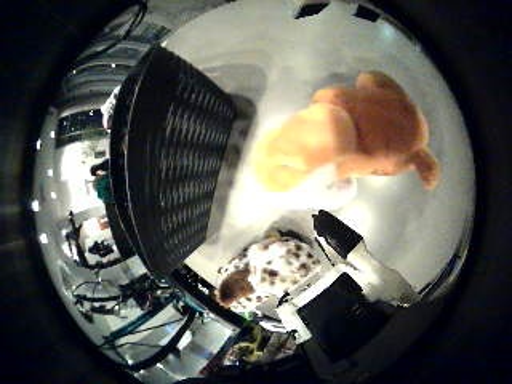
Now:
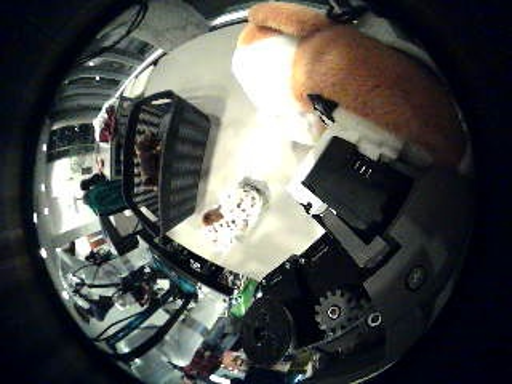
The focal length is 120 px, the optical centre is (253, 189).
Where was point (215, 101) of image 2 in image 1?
[246, 75]
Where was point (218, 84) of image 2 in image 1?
[253, 50]
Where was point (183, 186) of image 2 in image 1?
[185, 221]
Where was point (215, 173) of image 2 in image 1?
[239, 200]
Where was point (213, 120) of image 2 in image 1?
[242, 107]
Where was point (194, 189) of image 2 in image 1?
[204, 218]
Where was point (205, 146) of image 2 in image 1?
[225, 151]
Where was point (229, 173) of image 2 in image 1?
[265, 206]
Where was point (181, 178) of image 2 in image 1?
[181, 211]
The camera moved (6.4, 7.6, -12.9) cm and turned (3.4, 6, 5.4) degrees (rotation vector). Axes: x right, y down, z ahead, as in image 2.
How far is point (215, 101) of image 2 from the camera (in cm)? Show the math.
In image 1: (246, 75)
Lens distortion: too large to triangulate
Depth by eye ~ 28.2 cm
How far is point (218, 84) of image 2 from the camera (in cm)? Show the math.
In image 1: (253, 50)
Lens distortion: too large to triangulate
Depth by eye ~ 26.8 cm
